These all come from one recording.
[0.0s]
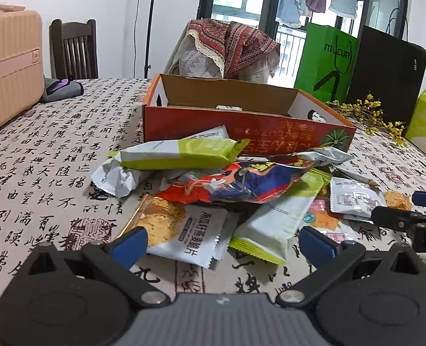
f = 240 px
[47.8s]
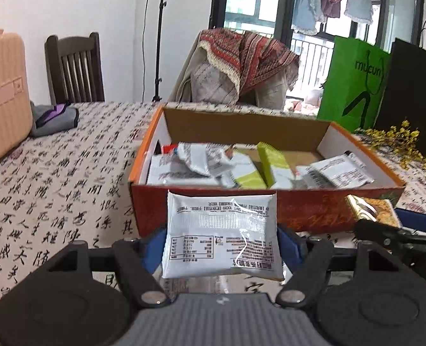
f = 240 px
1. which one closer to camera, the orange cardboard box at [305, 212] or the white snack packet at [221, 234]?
the white snack packet
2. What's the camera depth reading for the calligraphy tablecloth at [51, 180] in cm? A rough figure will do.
30 cm
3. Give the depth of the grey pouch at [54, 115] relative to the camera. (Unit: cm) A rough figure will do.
48 cm
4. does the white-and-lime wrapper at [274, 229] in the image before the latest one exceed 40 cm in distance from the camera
no
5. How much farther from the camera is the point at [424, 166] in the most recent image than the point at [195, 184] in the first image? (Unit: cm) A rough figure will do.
27 cm
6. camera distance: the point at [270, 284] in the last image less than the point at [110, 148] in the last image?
yes
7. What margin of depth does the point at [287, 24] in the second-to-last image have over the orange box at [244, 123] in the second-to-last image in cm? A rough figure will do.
194 cm
